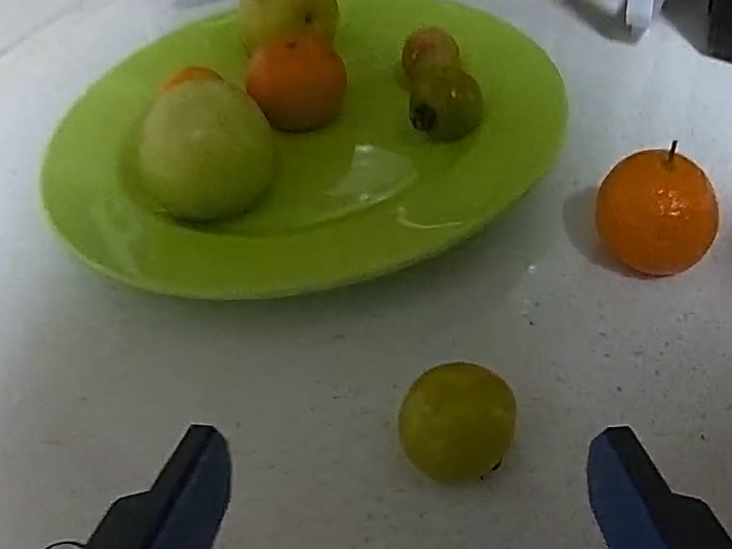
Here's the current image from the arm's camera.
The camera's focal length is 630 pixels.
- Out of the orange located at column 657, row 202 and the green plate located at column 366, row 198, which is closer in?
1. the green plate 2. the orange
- 2
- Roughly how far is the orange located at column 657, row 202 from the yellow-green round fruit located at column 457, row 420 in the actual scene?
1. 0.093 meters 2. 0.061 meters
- 1
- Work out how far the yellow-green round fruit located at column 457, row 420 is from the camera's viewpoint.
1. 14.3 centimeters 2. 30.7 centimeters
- 1
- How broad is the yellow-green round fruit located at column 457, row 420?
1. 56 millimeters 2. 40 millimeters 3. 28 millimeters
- 3
